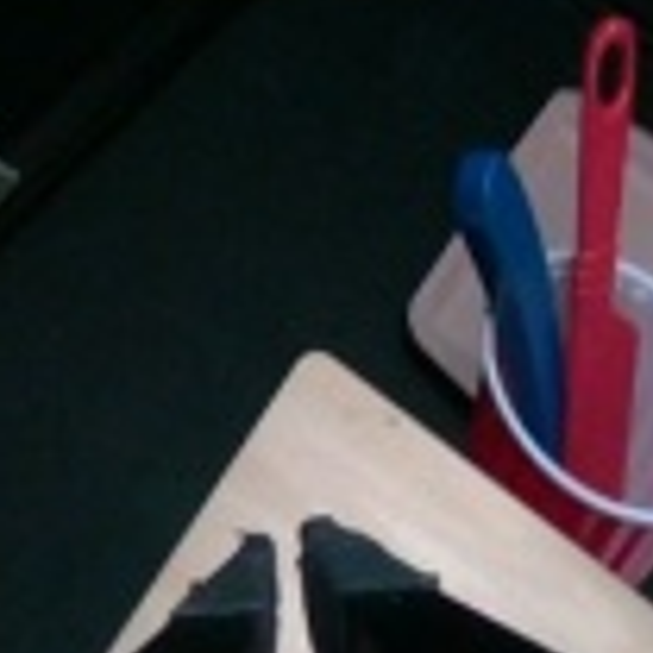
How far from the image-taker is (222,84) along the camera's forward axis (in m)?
0.626

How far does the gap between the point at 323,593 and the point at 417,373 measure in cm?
40.9

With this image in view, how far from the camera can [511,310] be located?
0.382 metres

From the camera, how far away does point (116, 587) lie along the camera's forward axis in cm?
42.0

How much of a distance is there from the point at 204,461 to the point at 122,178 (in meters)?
0.158

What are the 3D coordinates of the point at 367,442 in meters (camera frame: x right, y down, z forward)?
(0.013, 0.029, 0.321)

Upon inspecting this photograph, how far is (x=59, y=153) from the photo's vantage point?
54.5 centimetres

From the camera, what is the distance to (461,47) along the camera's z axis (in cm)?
71.0

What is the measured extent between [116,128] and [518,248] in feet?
0.960

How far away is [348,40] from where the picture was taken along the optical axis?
680 millimetres

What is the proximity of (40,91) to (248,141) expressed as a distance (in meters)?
0.125

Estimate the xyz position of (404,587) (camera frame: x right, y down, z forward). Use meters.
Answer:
(0.009, 0.023, 0.114)

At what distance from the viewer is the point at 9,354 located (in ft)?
1.552

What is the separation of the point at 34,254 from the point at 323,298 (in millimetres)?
156

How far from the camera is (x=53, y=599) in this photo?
0.411 meters

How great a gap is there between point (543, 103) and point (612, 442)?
0.321 metres

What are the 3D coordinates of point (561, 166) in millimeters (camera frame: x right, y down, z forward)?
(152, -77, 650)

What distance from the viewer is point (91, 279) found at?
51.0 cm
